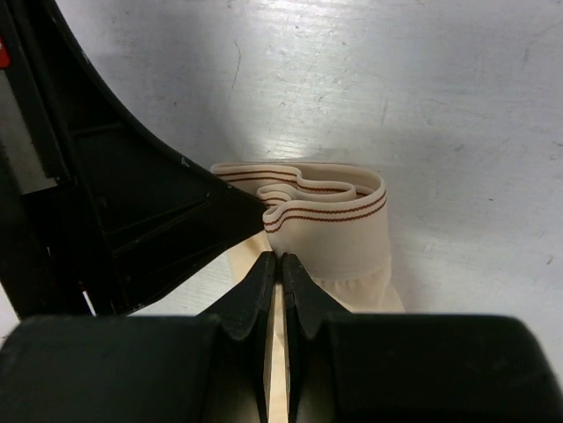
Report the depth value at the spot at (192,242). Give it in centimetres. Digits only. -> 13.9
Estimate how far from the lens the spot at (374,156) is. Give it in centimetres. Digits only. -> 15.7
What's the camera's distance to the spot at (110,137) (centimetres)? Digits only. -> 10.7
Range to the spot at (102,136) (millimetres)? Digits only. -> 106
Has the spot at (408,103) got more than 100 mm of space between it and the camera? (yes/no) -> Yes
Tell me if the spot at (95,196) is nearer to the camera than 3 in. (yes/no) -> No
